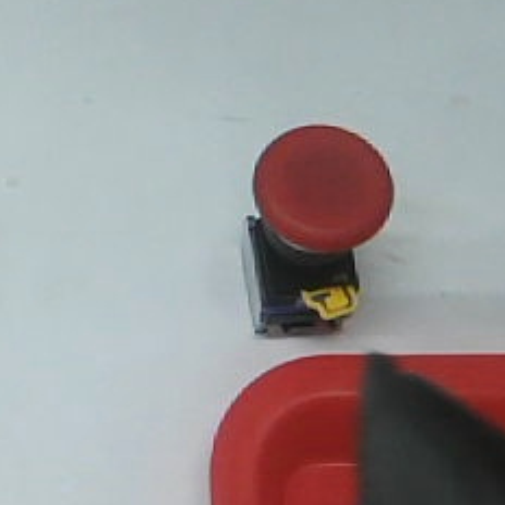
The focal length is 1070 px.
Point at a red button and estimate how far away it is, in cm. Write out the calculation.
Position in the image: (325, 192)
Edge pixels: (275, 140), (370, 235)
Size in the image = √((370 − 275)² + (235 − 140)²) = 134 px
Actual size ≈ 3.6 cm
Distance = focal length × actual size / size in the image = 1070 × 3.6 / 134 = 28.7 cm
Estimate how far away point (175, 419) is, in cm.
33.0
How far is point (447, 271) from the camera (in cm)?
34.8
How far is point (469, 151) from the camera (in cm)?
36.9
